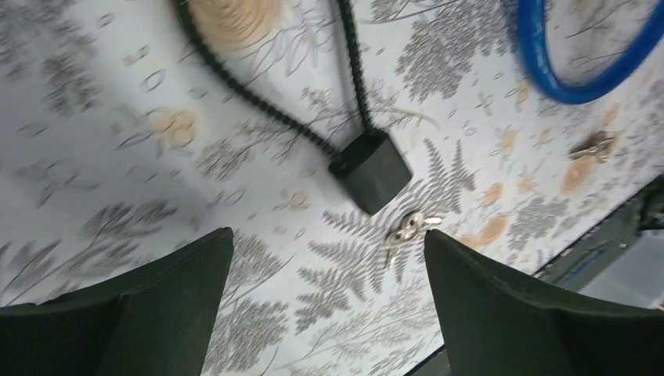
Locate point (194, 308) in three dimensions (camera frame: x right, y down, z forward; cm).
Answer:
(-4.5, 3.8, 10.8)

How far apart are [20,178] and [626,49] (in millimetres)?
368

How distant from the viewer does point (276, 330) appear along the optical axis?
0.205m

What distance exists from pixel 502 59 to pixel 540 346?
176 mm

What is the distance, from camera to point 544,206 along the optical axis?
0.301 metres

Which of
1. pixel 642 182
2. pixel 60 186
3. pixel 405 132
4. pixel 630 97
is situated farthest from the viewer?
pixel 642 182

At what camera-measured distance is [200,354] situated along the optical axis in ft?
0.374

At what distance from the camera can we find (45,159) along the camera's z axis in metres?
0.113

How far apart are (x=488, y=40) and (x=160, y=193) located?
0.182m

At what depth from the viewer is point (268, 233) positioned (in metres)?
0.170

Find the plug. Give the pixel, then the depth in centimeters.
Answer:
[370,170], 15.7 centimeters

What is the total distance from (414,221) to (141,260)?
15.4 cm

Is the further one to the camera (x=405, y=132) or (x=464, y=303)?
(x=405, y=132)

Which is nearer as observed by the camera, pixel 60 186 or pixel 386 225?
pixel 60 186

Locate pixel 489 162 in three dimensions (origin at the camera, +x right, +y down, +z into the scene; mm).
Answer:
(108, -20, 232)

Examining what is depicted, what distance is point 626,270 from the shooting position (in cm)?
52.3

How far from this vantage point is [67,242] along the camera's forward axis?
0.128 metres

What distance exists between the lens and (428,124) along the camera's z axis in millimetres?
189
